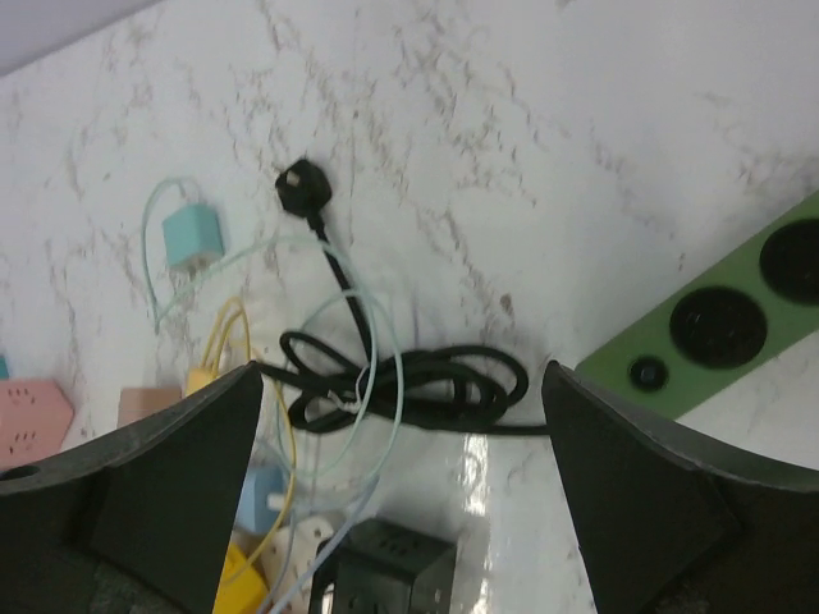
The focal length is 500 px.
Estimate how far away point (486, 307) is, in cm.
30.0
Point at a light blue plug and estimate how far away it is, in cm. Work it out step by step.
Pixel: (192, 230)
Opposite edges: (186, 204), (197, 267)
Apparent span = sqrt((197 - 186)^2 + (267 - 204)^2) = 64 px
True span ≈ 5.1 cm
Depth = focal length * true span / apparent span = 500 * 5.1 / 64 = 39.8 cm
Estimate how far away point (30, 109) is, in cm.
58.7
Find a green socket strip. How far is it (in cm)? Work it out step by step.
Pixel: (751, 306)
Opposite edges: (696, 281), (757, 365)
Apparent span = sqrt((757 - 696)^2 + (365 - 281)^2) = 104 px
True span ≈ 4.3 cm
Depth = focal length * true span / apparent span = 500 * 4.3 / 104 = 20.7 cm
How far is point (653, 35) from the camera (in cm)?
27.4
